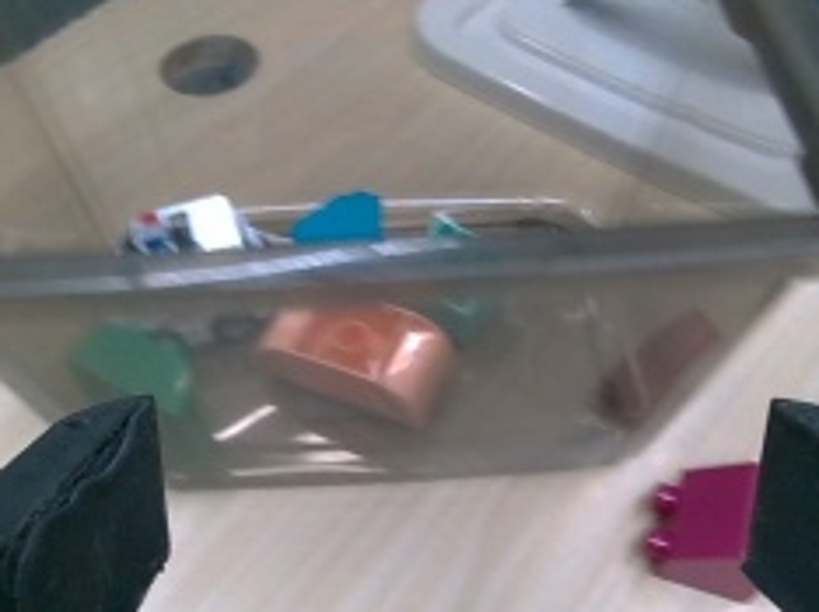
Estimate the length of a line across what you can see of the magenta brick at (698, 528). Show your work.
Real size ≈ 3.8 cm
Edge pixels: (697, 588), (701, 465)
Size in the image = √((701 - 697)² + (588 - 465)²) = 123 px
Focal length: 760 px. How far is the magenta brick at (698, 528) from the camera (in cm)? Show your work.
Depth = focal length · real size / size in the image = 760 · 3.8 / 123 = 23.5 cm
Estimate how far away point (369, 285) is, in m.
0.14
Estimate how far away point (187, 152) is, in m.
0.35
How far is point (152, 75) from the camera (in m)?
0.37
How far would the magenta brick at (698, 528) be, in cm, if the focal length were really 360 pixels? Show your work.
Depth = focal length · real size / size in the image = 360 · 3.8 / 123 = 11.1 cm
